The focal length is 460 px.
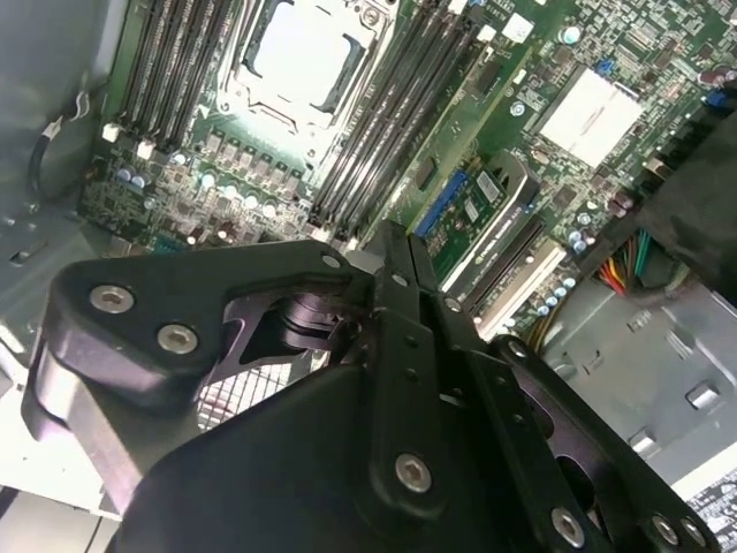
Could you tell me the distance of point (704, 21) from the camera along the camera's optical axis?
240 millimetres

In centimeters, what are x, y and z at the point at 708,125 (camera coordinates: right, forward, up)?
(19.5, 25.7, 8.4)

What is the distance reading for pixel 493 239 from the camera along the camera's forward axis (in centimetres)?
23.1

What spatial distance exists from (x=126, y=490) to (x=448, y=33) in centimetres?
24.9

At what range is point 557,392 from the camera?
112 mm

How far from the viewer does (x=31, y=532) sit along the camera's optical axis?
129.3 cm

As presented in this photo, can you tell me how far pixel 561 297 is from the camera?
0.33 meters

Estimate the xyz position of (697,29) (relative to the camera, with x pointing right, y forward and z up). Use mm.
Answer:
(177, 242, 131)

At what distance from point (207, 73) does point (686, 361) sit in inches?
11.80

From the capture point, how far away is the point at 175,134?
27.0 cm

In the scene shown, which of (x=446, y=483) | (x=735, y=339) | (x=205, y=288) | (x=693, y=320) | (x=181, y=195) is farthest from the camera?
(x=181, y=195)

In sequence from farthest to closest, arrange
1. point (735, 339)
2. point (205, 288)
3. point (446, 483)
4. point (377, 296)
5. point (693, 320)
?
point (693, 320) → point (735, 339) → point (377, 296) → point (205, 288) → point (446, 483)

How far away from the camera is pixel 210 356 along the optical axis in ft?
0.24

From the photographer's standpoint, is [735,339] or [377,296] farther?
[735,339]

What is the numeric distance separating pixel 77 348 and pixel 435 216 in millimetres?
240

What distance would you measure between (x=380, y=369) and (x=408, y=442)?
17 mm

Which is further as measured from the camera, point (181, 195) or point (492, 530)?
point (181, 195)

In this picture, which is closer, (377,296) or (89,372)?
(89,372)

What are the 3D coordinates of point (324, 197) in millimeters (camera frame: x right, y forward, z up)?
(-27, 291, 48)

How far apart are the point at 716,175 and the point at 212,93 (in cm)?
27.5

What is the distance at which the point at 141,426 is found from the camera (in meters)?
0.07

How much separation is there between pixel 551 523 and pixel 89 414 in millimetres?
71

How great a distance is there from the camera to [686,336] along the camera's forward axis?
9.34 inches
